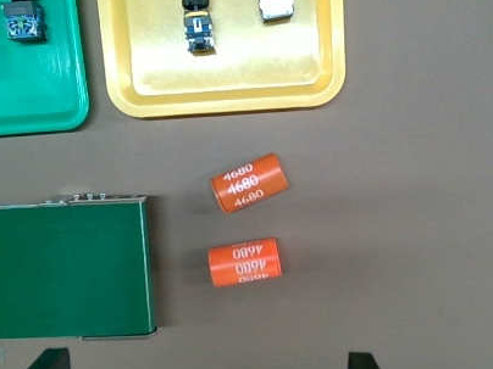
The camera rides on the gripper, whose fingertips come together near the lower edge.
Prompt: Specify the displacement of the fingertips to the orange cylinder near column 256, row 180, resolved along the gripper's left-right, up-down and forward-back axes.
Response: 1.1 inches to the right, 1.1 inches up and 15.4 inches forward

